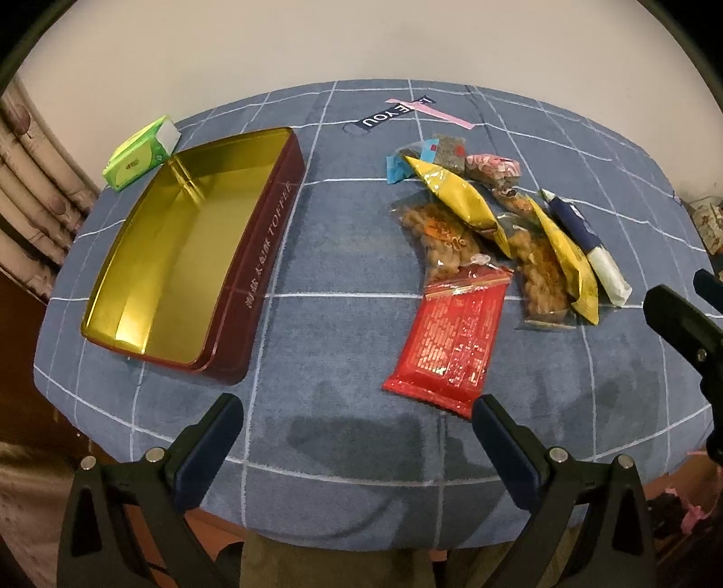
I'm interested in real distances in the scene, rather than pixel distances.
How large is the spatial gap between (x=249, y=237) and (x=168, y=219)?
0.185 meters

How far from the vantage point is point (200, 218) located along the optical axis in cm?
25.1

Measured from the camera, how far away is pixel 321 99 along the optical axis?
33.5cm

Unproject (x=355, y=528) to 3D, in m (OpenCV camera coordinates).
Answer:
(0.000, 0.133, 0.133)

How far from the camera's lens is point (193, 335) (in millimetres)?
198

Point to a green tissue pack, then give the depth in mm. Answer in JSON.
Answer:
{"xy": [142, 156], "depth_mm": 300}

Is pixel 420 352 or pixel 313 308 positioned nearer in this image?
pixel 420 352

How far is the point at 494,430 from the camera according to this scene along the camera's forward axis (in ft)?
0.277

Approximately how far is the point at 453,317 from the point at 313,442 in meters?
0.119

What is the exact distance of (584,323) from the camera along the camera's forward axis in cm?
16.9

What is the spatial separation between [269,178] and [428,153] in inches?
5.57

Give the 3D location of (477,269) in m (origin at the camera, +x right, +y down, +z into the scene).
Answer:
(0.079, -0.027, 0.167)

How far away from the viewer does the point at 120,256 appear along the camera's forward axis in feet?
0.676

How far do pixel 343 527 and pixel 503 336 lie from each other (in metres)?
0.164

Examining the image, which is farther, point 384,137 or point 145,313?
point 384,137

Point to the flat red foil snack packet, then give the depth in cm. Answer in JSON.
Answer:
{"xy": [447, 343], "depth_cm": 16.5}

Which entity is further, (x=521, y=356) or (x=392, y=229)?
(x=392, y=229)

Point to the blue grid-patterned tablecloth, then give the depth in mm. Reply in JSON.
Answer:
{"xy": [343, 253], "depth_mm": 214}

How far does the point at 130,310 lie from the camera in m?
0.216

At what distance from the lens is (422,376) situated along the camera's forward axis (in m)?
0.160
